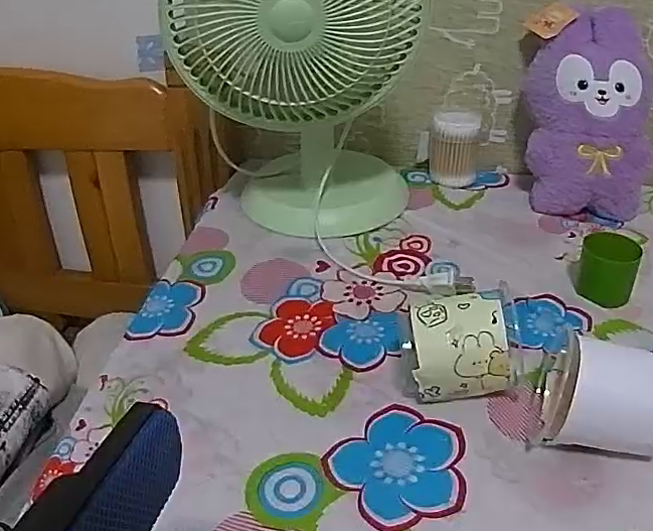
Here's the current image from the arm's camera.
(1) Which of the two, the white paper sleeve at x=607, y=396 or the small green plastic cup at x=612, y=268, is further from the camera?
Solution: small green plastic cup
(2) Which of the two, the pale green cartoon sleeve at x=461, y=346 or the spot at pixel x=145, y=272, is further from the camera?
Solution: spot at pixel x=145, y=272
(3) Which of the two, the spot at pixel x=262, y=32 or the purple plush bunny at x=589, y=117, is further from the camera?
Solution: purple plush bunny at x=589, y=117
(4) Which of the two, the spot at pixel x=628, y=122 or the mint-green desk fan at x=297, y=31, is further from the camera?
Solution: spot at pixel x=628, y=122
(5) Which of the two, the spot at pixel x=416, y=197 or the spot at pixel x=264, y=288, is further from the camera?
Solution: spot at pixel x=416, y=197
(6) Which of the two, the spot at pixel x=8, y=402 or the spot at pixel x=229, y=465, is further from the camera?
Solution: spot at pixel x=8, y=402
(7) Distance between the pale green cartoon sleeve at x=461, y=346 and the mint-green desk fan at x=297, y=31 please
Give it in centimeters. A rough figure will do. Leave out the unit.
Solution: 26
